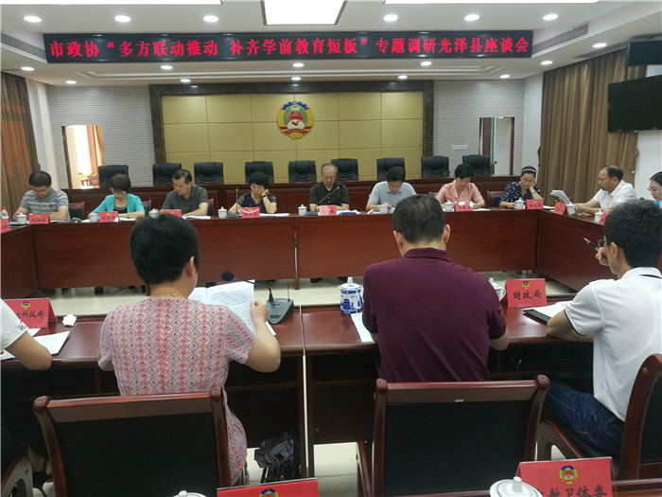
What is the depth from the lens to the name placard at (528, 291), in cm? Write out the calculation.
Edges: (506, 293), (546, 293)
Actual span across the view ≈ 16.6 cm
Span in the image = 546 - 506 = 40 px
Focal length ≈ 520 px
Distance = focal length · actual span / span in the image = 520 · 16.6 / 40 = 215.8 cm
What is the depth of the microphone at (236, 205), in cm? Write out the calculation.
Edges: (237, 189), (228, 214)
Actual span across the view ≈ 26.2 cm
Span in the image = √((237 - 228)² + (214 - 189)²) = 27 px
Distance = focal length · actual span / span in the image = 520 · 26.2 / 27 = 504.6 cm
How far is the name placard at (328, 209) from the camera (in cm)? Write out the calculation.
Edges: (317, 210), (337, 210)
Actual span across the view ≈ 19.8 cm
Span in the image = 337 - 317 = 20 px
Distance = focal length · actual span / span in the image = 520 · 19.8 / 20 = 514.8 cm
